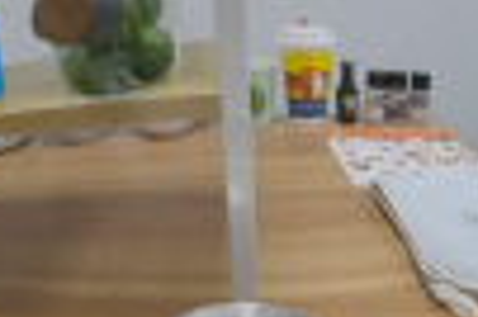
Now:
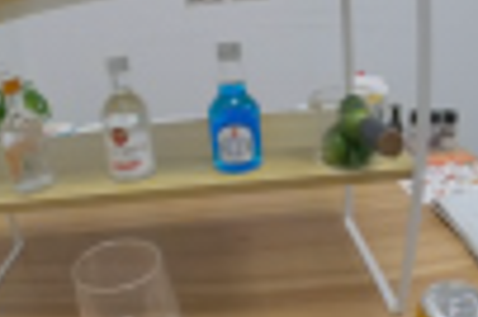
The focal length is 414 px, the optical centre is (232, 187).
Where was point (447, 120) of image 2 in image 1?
[416, 85]
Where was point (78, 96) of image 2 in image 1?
hidden
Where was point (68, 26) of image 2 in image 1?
out of view
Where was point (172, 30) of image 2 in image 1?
out of view
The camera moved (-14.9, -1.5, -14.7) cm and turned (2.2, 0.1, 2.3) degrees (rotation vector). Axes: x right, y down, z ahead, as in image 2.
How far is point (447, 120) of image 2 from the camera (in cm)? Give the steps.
Same point in image 1: (416, 85)
Lens distortion: too large to triangulate
Estimated depth ≈ 75.0 cm
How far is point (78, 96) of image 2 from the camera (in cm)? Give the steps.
Same point in image 1: hidden, so can't triangulate
Estimated depth ≈ 206.5 cm
